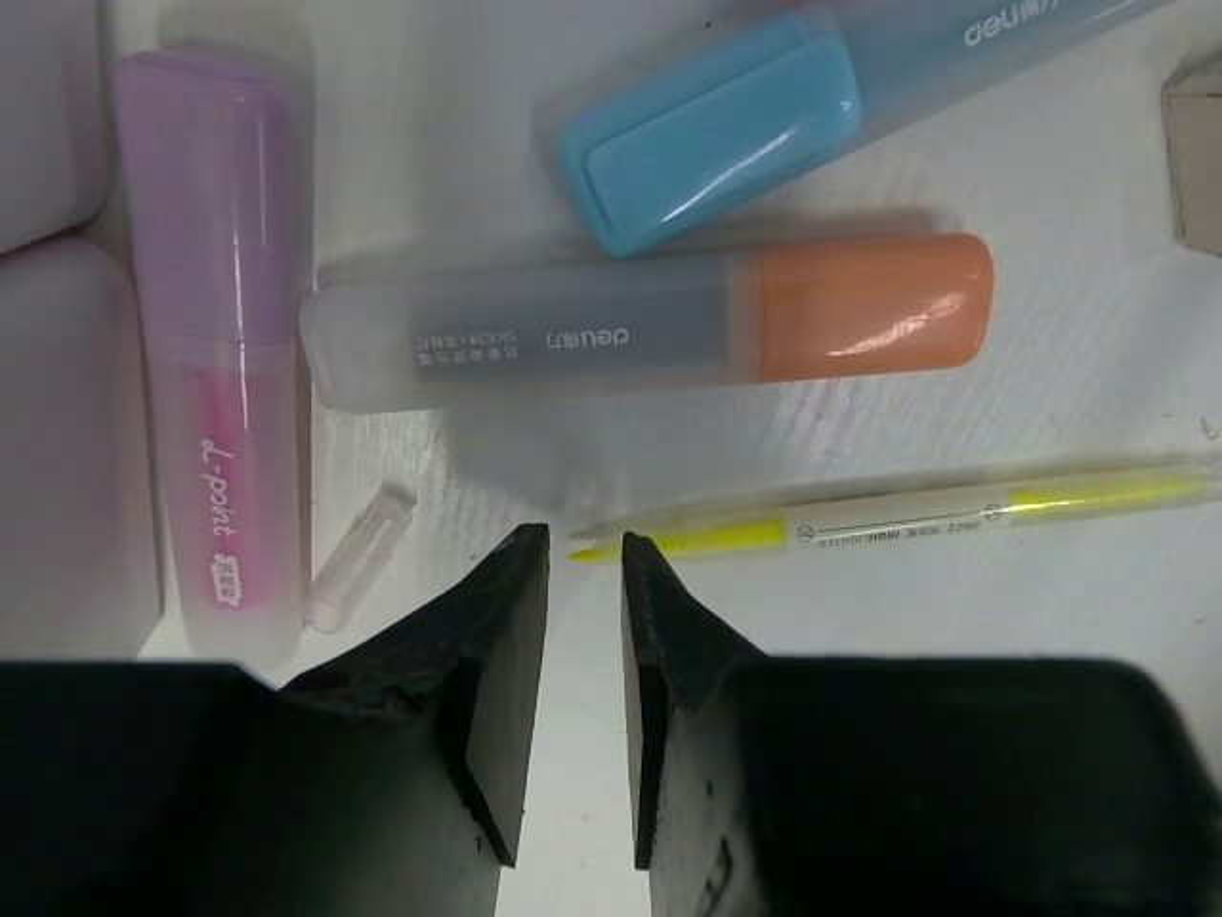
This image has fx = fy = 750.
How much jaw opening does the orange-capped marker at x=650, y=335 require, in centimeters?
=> Close to 2.2 cm.
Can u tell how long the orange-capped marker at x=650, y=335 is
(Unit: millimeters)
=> That's around 117 mm.
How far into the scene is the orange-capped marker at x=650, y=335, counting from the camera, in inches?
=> About 5.0 in.
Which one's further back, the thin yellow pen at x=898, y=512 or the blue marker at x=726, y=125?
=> The thin yellow pen is the more distant one.
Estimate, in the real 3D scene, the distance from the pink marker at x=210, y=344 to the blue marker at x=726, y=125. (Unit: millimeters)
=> 88 mm
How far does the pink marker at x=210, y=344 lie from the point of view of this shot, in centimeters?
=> Roughly 12.2 cm from the viewpoint.
